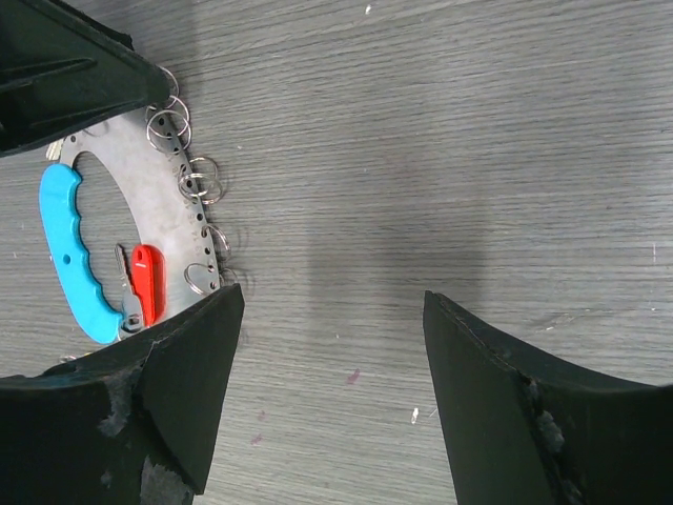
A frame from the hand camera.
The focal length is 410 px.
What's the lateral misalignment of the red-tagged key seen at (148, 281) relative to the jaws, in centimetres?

10.7 cm to the left

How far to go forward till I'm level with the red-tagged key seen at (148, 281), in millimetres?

Roughly 56 mm

